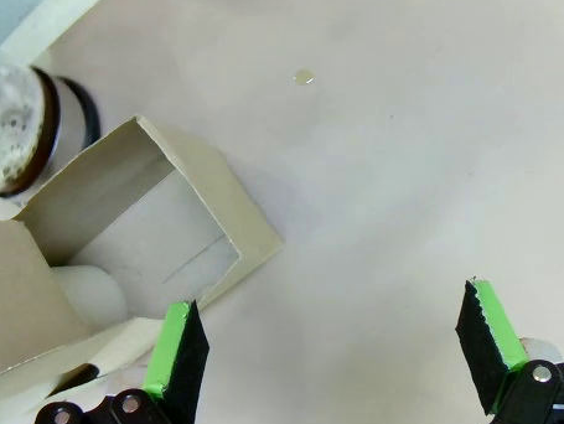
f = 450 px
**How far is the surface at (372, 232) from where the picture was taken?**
Somewhere near 26.7 centimetres.

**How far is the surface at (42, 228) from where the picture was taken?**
Somewhere near 24.2 centimetres.

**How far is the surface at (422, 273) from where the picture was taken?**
Somewhere near 25.8 centimetres.

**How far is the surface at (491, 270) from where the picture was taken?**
Somewhere near 24.8 centimetres.

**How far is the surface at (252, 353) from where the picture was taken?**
Somewhere near 27.8 centimetres.

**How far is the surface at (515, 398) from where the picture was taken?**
Somewhere near 7.9 centimetres.

